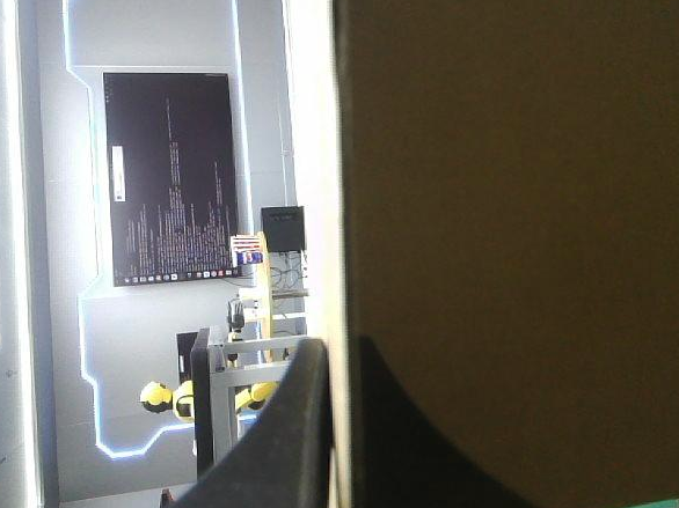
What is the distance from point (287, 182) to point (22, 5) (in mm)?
2802

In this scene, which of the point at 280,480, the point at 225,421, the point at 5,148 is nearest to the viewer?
the point at 280,480

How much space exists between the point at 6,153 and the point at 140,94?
137.3 centimetres

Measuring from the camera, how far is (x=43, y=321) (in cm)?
523.5

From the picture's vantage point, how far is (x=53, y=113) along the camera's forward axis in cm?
527.2

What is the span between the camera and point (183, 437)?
563.1cm

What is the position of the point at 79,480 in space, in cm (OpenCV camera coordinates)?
(-242.8, 211.8, 546.3)

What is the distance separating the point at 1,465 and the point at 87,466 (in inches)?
36.66

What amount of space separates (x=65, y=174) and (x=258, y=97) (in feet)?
6.480

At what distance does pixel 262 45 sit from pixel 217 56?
46.9 centimetres

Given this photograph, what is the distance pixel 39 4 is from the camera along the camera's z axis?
5.227 m

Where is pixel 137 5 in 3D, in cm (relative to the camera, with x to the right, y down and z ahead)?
(-195.1, -241.0, 546.0)

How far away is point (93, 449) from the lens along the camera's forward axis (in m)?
5.482

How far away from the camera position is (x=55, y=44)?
206.49 inches

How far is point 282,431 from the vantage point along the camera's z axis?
8.3cm

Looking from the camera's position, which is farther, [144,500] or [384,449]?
[144,500]

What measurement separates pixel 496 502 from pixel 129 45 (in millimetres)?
6089

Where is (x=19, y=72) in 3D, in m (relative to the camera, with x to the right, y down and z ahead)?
(-2.645, -1.506, 4.690)

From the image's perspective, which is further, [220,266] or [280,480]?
[220,266]

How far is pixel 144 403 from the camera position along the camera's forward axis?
4.661 m

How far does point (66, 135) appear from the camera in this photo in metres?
5.310

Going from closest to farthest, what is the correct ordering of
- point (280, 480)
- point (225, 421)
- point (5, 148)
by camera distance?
point (280, 480) → point (225, 421) → point (5, 148)

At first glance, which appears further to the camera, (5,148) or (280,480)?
(5,148)
